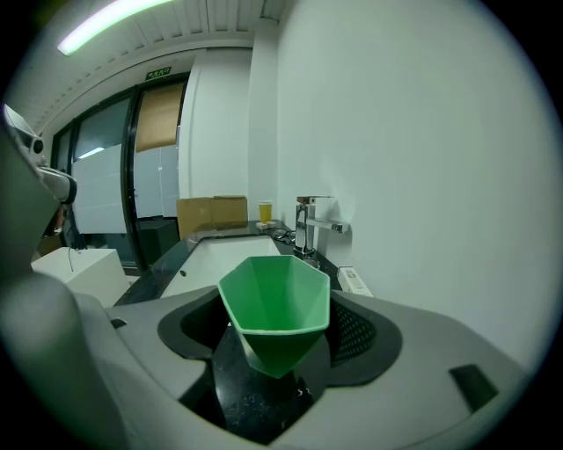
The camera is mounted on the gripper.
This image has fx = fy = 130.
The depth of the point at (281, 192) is 32.0 in.
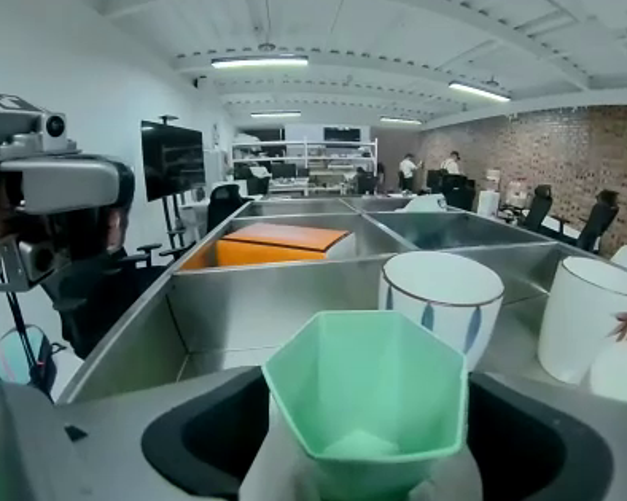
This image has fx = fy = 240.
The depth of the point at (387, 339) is 3.6 in.
